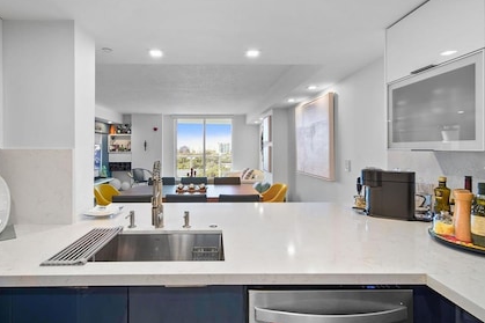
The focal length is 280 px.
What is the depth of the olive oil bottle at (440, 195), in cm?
159.3
